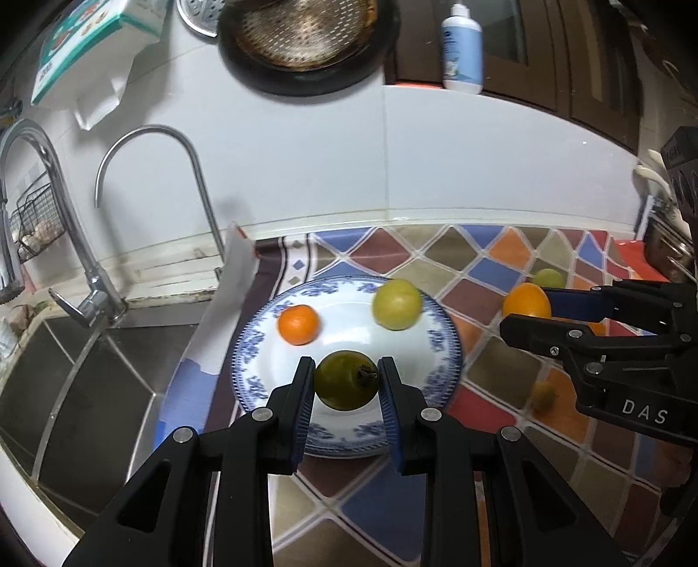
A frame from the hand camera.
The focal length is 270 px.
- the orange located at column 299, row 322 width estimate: 4.1 cm
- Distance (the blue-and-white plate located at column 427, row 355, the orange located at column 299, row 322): 12.4 cm
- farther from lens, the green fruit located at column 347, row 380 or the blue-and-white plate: the blue-and-white plate
